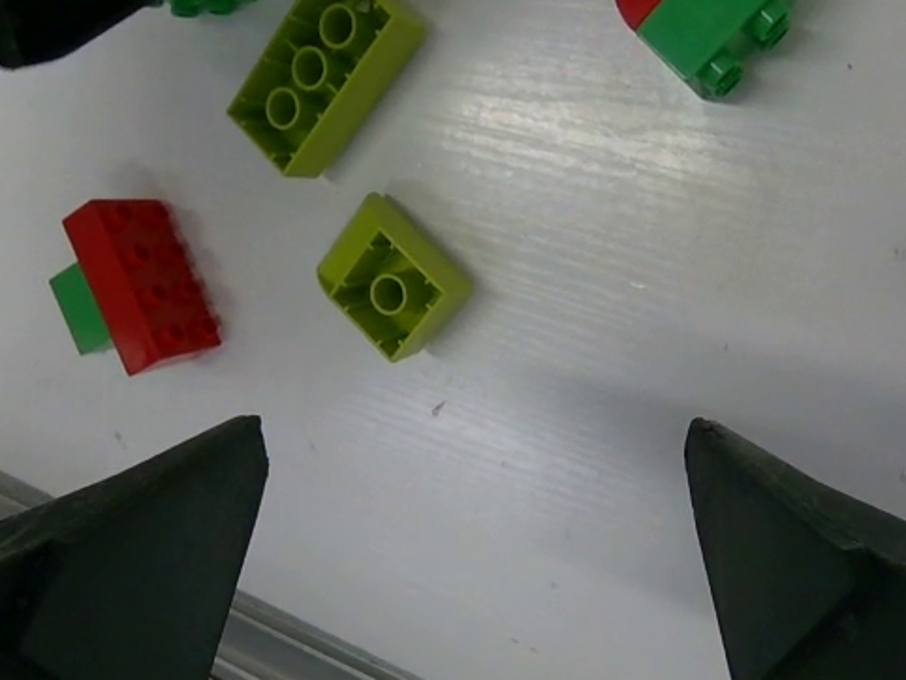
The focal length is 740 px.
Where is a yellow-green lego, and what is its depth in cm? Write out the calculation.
Location: (348, 36)
Edges: (274, 35), (371, 106)
Apparent size = sqrt((371 - 274)^2 + (106 - 35)^2) = 120 px
Real size ≈ 3.7 cm
Depth = focal length * real size / apparent size = 740 * 3.7 / 120 = 22.8 cm
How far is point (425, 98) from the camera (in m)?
0.240
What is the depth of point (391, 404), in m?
0.265
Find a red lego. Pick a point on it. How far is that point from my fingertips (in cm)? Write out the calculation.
Where the fingertips would meet: at (472, 437), depth ≈ 14.9 cm
Red lego: at (132, 254), depth ≈ 26.4 cm
Forward = object depth - fingertip depth = 26.4 - 14.9 = 11.5 cm
Right of the fingertips ≈ -12.7 cm
Down from the fingertips ≈ -5.1 cm
Total distance = sqrt(forward^2 + right^2 + down^2) = sqrt(11.5^2 + (-12.7)^2 + (-5.1)^2) = 17.9 cm
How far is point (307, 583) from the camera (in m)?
0.295
